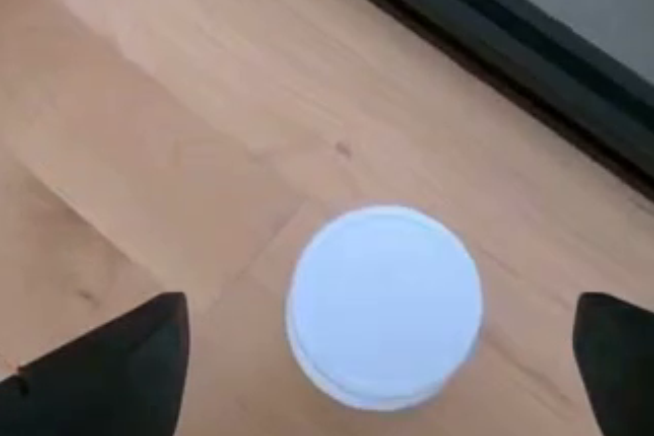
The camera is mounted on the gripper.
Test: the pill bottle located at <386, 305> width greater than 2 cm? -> Yes.
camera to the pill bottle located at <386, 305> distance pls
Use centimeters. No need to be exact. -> Roughly 12 cm from the viewpoint.
